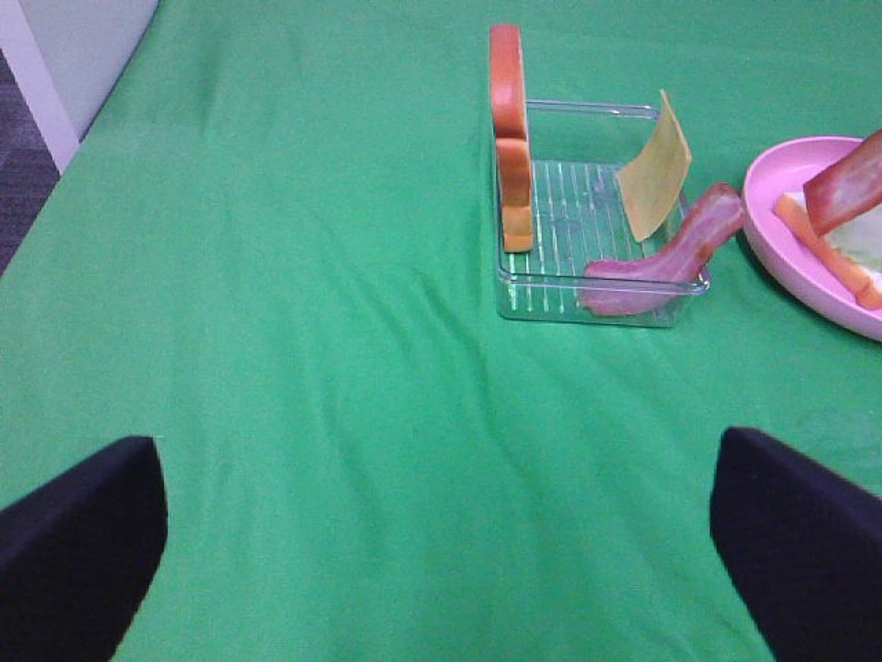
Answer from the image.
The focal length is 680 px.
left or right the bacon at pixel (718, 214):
Right
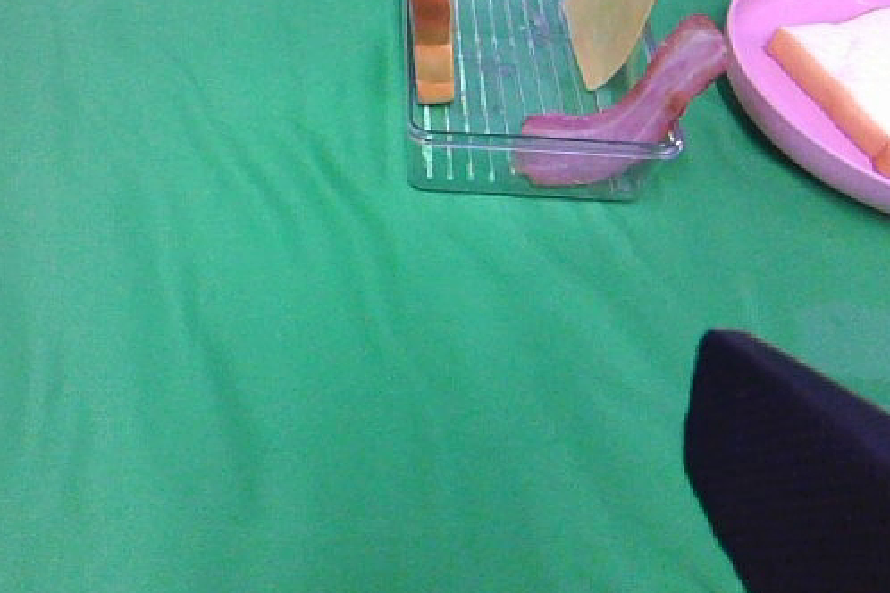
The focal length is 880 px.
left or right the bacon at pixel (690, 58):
Right
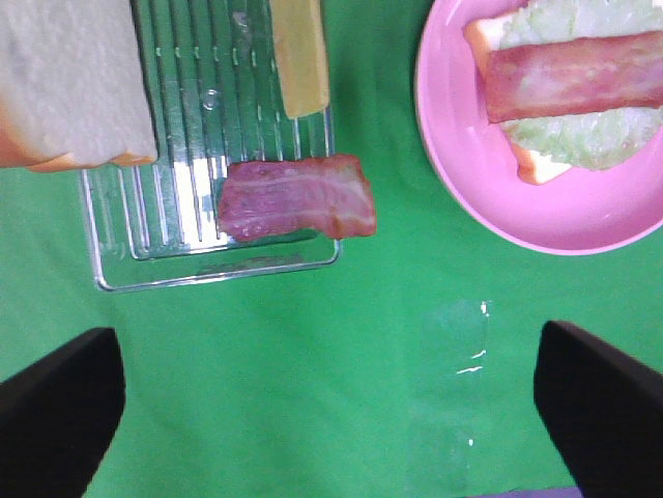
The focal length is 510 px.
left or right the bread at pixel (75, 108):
Left
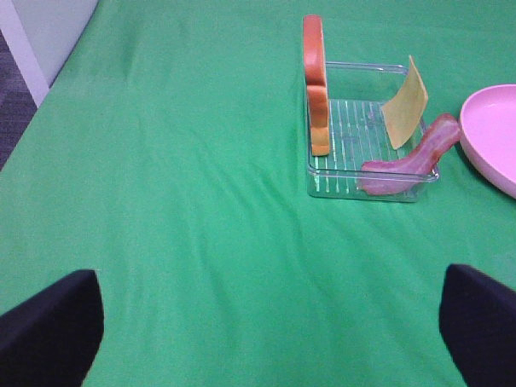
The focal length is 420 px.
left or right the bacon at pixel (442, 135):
Right
